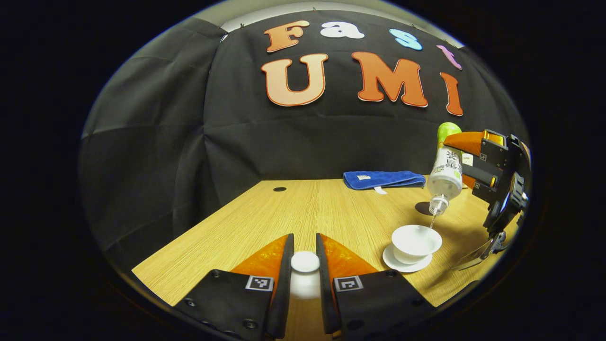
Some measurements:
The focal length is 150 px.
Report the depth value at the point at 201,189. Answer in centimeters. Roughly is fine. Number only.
60
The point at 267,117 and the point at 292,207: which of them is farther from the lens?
point at 267,117
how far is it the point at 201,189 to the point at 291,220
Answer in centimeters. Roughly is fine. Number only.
51
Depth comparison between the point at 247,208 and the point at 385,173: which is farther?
point at 385,173
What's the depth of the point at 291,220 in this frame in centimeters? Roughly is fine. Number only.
36
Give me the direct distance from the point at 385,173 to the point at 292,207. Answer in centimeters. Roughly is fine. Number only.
46
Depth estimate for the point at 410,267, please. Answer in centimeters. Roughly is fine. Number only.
13
